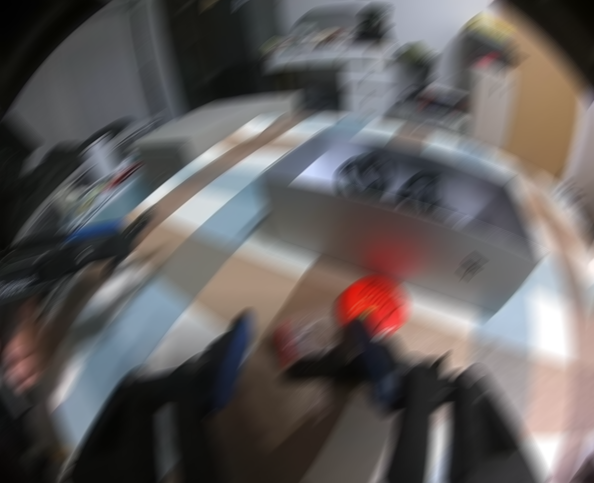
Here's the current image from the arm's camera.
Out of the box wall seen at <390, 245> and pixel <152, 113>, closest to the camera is the box wall seen at <390, 245>.
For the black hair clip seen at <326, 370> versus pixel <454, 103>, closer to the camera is the black hair clip seen at <326, 370>.
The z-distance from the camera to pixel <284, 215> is 15.2 cm.
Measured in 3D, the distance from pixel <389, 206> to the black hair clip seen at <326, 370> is 9.0 cm.
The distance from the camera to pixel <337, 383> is 11.0 cm.
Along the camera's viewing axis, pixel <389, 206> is 10.8 cm out.
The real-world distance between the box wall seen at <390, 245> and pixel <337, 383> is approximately 8.3 cm.
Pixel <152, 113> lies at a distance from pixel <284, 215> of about 336.3 cm.
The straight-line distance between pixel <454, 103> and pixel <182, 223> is 138.0 cm.
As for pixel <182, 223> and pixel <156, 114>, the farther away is pixel <156, 114>.
